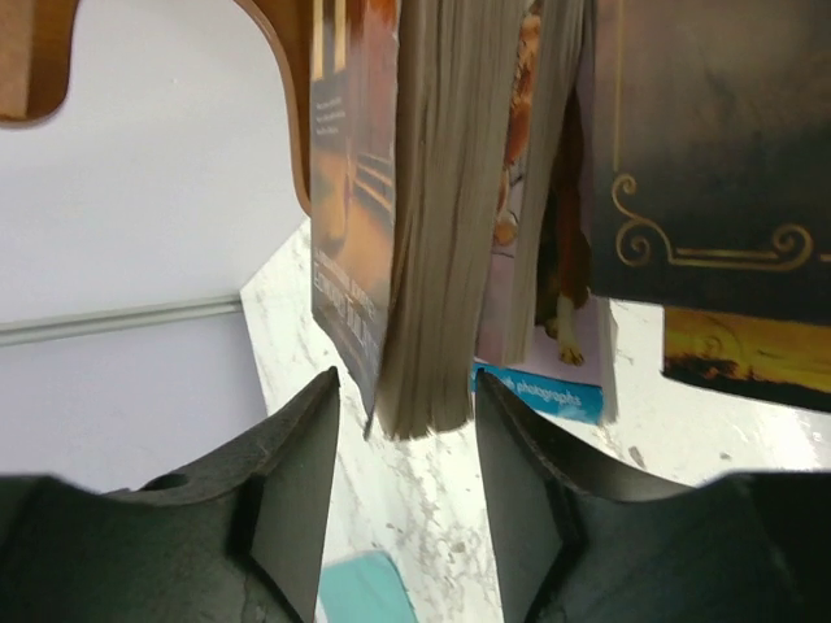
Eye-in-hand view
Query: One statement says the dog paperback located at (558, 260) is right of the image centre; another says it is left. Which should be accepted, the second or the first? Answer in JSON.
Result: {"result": "the first"}
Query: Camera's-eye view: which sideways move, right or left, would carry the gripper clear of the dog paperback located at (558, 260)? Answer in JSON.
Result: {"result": "left"}
